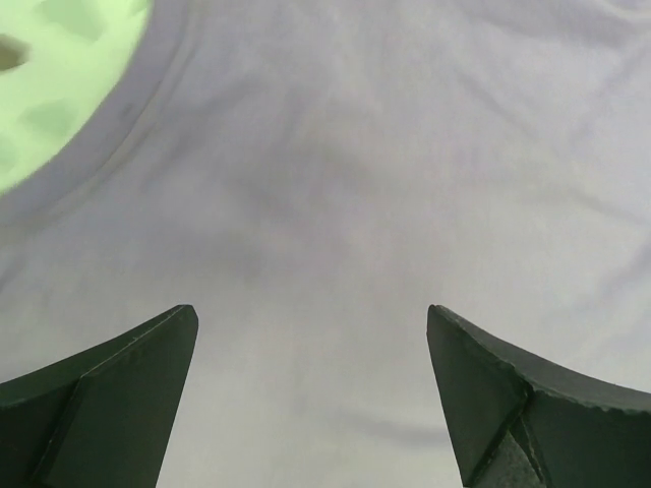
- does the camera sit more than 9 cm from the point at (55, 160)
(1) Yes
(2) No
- (1) Yes
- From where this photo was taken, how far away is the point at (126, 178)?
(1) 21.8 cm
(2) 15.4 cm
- (1) 21.8 cm
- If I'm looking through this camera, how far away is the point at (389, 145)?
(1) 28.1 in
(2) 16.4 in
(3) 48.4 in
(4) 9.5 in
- (4) 9.5 in
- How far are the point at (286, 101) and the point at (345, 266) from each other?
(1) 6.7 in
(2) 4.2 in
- (2) 4.2 in
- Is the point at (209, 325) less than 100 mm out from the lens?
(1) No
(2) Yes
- (1) No
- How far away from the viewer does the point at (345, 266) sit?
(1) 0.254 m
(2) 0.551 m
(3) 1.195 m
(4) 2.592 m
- (1) 0.254 m
